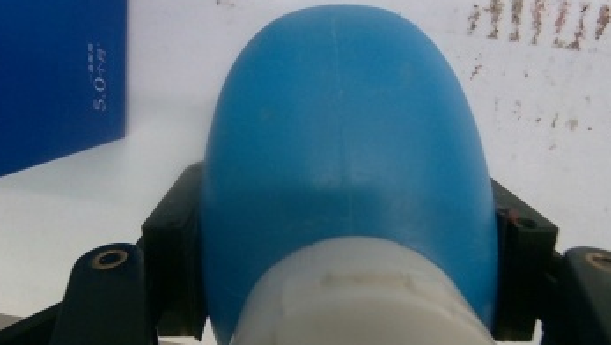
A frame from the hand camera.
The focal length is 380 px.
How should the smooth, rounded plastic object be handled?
Grip both sides evenly, without squeezing hard.
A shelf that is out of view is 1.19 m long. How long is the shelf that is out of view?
The shelf is 1.19 m long.
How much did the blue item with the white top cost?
Can't tell from the photo.
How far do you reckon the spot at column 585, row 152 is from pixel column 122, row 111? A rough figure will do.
Roughly 268mm
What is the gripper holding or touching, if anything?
The gripper is holding a rounded blue plastic object with a white top between its black jaws.
